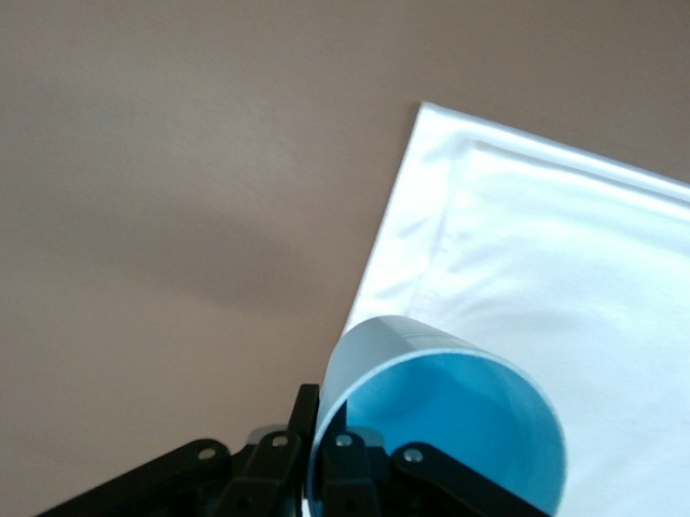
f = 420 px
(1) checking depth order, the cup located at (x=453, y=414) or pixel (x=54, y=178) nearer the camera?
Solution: The cup located at (x=453, y=414) is in front.
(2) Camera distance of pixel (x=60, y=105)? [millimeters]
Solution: Pixel (x=60, y=105) sits about 326mm away.
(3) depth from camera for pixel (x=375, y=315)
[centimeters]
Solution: It's roughly 33.8cm from the lens.
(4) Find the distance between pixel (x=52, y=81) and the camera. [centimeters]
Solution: Depth: 32.4cm.
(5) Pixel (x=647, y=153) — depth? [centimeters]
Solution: The depth is 30.8cm.
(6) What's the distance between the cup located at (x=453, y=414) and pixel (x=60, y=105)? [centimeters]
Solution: Roughly 36.3cm in a straight line.
